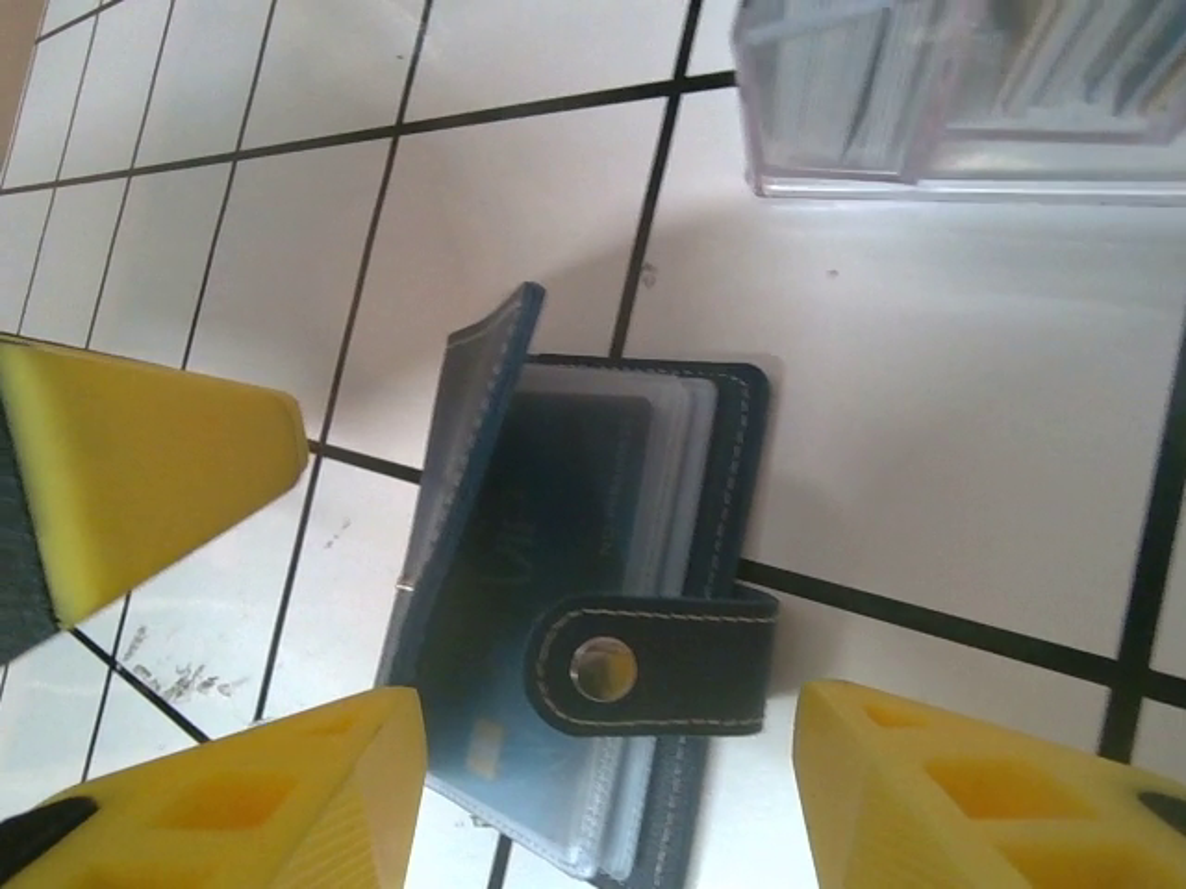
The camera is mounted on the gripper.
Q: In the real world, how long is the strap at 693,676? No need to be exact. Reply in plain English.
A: around 4 centimeters
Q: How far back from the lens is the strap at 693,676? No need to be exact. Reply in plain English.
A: The strap at 693,676 sits about 11 centimeters away.
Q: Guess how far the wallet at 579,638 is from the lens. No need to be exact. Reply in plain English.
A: That's 11 centimeters.
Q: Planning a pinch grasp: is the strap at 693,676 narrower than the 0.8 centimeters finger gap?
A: No
